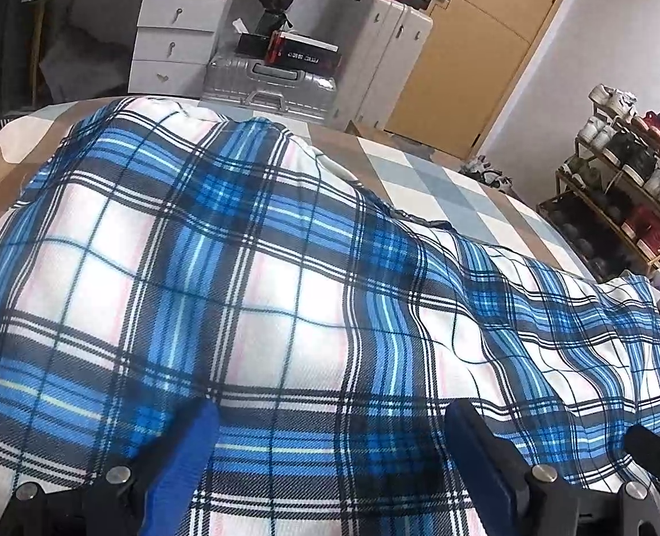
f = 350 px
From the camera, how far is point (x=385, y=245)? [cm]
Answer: About 16.2 centimetres
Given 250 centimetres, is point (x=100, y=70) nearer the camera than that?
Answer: Yes
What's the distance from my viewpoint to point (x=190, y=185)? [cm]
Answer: About 13.8 centimetres
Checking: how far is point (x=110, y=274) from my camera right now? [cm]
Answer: About 10.8 centimetres
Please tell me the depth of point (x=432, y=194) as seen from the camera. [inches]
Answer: About 13.6 inches
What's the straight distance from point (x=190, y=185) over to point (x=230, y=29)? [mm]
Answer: About 1439 millimetres
